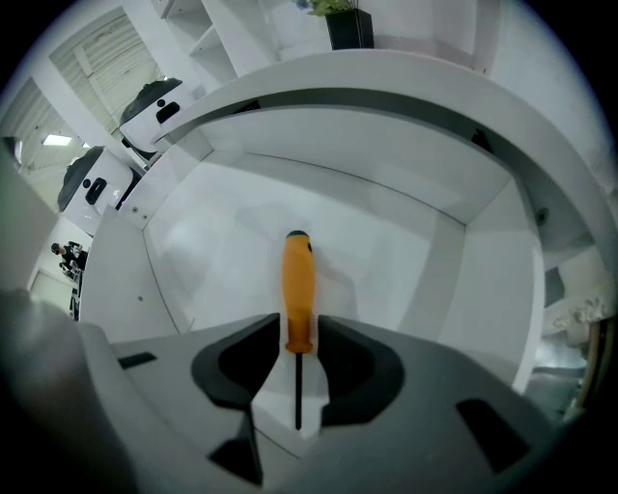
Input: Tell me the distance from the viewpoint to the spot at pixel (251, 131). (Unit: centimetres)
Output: It's roughly 19.8 centimetres from the lens.
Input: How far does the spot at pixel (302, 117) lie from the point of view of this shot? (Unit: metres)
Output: It's roughly 0.134 metres from the lens.
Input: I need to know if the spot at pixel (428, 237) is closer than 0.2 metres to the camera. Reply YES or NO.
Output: YES.
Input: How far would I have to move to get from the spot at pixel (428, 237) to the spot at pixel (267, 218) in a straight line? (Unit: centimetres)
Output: 17.9 centimetres
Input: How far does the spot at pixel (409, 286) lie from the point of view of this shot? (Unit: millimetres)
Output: Around 109 millimetres.
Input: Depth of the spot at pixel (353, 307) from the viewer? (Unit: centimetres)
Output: The camera is 11.4 centimetres from the spot at pixel (353, 307).
